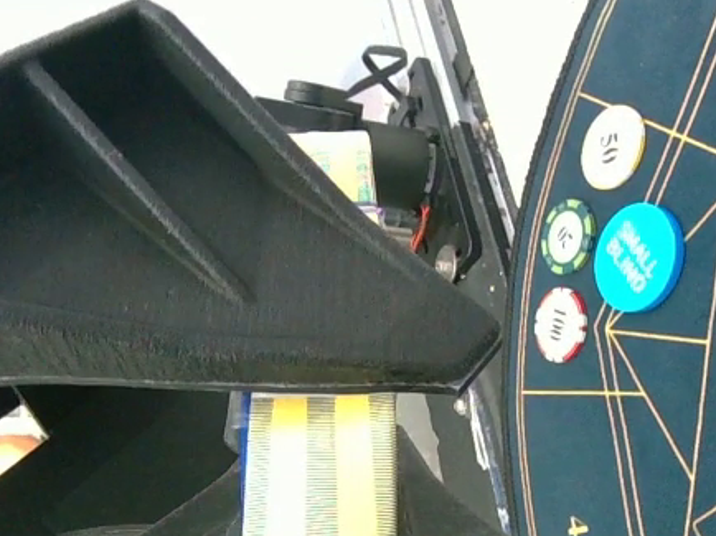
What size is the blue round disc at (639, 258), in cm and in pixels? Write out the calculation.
Physical size ≈ 5.0 cm
Edge pixels: (639, 203), (639, 310)
Apparent size = 310 − 203 = 107 px
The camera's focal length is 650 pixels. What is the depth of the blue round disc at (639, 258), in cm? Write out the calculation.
Depth = focal length × physical size / apparent size = 650 × 5.0 / 107 = 30.4 cm
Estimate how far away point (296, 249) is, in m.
0.10
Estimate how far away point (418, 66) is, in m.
0.52
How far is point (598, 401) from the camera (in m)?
0.32
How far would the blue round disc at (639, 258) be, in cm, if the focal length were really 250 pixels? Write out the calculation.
Depth = focal length × physical size / apparent size = 250 × 5.0 / 107 = 11.7 cm
